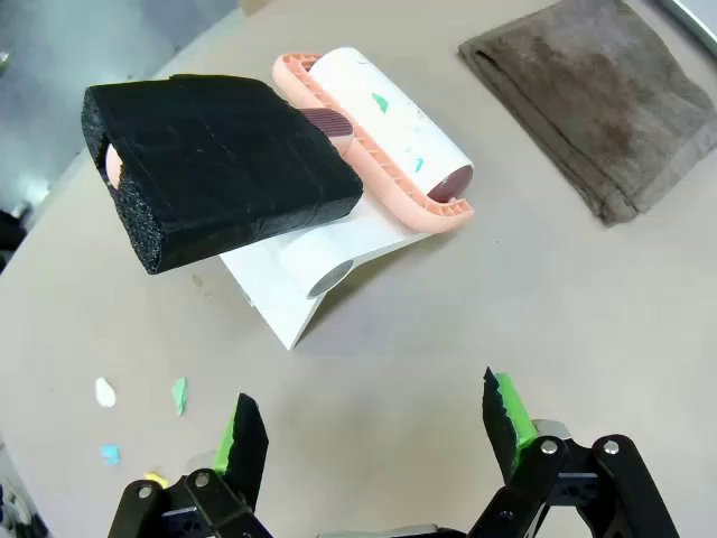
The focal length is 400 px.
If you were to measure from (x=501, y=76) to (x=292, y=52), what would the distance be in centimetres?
15.3

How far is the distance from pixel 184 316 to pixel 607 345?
275mm

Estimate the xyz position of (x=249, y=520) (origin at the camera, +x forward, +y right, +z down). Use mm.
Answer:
(78, -26, 52)

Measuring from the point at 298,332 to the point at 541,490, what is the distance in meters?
0.173

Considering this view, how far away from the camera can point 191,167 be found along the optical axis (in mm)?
109

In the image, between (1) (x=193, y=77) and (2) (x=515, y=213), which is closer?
(1) (x=193, y=77)

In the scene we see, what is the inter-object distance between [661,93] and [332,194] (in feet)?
0.885

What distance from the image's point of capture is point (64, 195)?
27.9 cm

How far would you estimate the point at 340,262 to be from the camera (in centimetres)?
15.6

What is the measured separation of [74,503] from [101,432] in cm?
9.0

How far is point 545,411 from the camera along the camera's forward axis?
220mm

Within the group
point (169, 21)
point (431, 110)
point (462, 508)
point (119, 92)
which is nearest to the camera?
point (119, 92)

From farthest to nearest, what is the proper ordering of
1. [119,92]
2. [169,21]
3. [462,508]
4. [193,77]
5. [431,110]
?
[169,21], [431,110], [462,508], [193,77], [119,92]

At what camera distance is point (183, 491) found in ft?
0.298

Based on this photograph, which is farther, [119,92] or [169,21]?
[169,21]

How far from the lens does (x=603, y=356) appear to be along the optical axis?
0.219m

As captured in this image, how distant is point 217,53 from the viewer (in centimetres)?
27.4

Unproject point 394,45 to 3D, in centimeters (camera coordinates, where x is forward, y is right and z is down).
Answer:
(25.6, 2.1, -17.7)

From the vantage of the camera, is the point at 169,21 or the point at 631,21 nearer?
the point at 631,21

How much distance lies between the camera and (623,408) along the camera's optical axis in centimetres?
21.4

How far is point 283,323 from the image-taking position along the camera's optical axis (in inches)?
9.02

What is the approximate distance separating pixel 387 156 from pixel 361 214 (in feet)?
0.112

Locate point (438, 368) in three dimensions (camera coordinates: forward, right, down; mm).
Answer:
(231, 42, 46)
